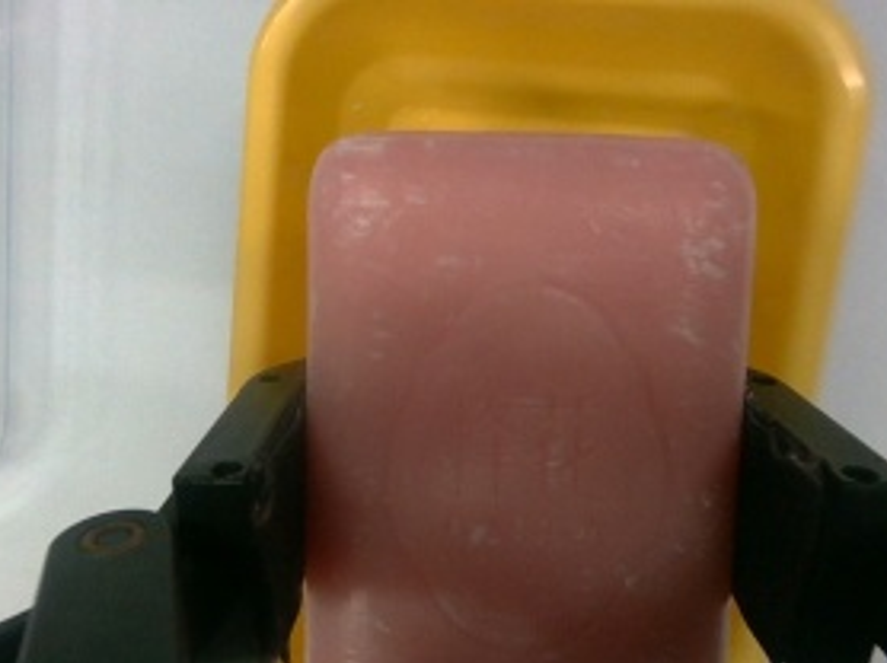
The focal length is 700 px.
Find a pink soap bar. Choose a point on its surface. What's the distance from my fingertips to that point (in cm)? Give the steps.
Where the fingertips would meet: at (490, 422), depth ≈ 11.2 cm
Pink soap bar: at (528, 463), depth ≈ 8.1 cm
Forward = object depth − fingertip depth = 8.1 − 11.2 = -3.1 cm
Right of the fingertips ≈ 0.2 cm
Down from the fingertips ≈ 0.3 cm
Straight-line distance = √(forward² + right² + down²) = √((-3.1)² + 0.2² + 0.3²) = 3.1 cm
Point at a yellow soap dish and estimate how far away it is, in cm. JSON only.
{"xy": [818, 145], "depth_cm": 10.1}
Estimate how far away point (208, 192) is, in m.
0.148
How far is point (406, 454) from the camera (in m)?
0.082
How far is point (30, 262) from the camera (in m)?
0.155
